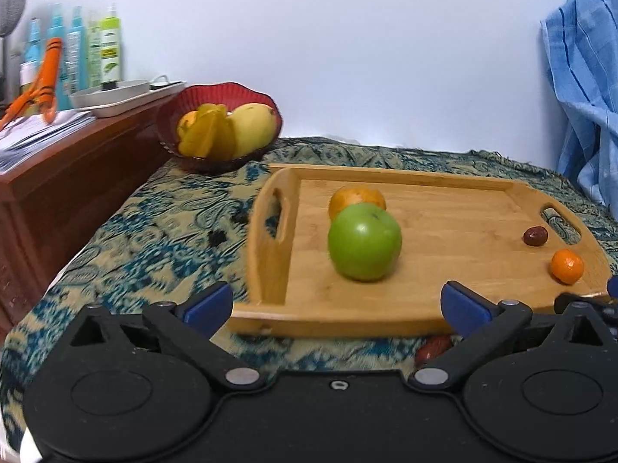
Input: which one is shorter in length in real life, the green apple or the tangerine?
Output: The tangerine.
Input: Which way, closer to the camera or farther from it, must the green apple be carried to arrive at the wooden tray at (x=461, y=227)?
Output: Farther.
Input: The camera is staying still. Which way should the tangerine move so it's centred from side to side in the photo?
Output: Left.
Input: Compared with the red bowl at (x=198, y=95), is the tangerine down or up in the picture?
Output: Down.
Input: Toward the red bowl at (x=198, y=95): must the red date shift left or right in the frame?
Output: Left.
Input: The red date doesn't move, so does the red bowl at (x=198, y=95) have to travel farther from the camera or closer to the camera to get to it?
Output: Closer.
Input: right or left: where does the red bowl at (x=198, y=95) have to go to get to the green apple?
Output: Right.
